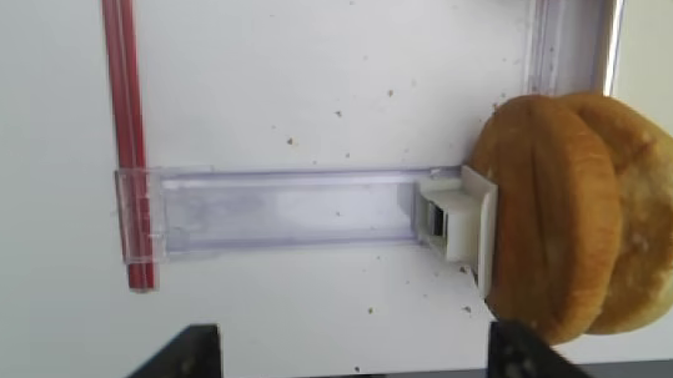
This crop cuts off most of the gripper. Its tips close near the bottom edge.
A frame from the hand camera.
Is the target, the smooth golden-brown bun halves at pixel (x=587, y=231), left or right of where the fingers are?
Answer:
Right.
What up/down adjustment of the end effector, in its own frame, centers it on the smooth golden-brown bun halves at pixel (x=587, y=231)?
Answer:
Up: 3 mm.
